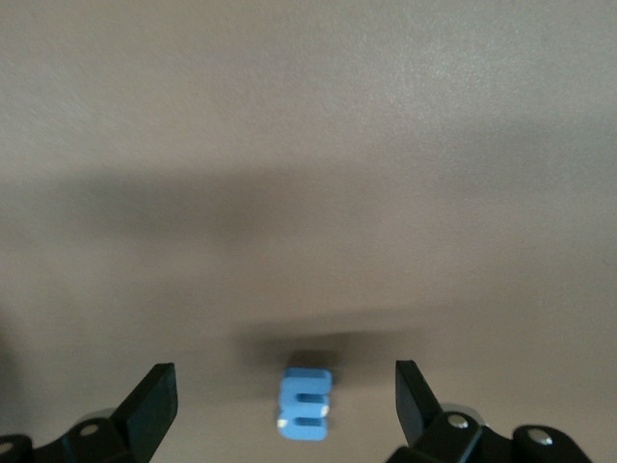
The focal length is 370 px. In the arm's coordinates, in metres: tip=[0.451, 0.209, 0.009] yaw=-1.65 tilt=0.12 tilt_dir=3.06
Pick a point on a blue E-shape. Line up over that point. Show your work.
Blue E-shape: at (305, 386)
Spot straight below the gripper: (287, 349)
Gap right in the picture ≈ 0.008 m
Gap up in the picture ≈ -0.015 m
Picture right, in the arm's axes = (cos(yaw), sin(yaw)) = (cos(-1.65), sin(-1.65)) = (-0.079, -0.997)
Picture up, in the arm's axes = (-sin(yaw), cos(yaw)) = (0.997, -0.079)
Move = gap right × picture right + gap up × picture up = 0.008 × (-0.079, -0.997) + (-0.015) × (0.997, -0.079) = (-0.016, -0.007) m
Target = tip + move = (0.451, 0.209) + (-0.016, -0.007) = (0.435, 0.202) m
Length of the move = √((-0.016)² + (-0.007)²) = 0.017 m
Lined up before moving (within 0.02 m)? 0.017 < 0.02, so yes
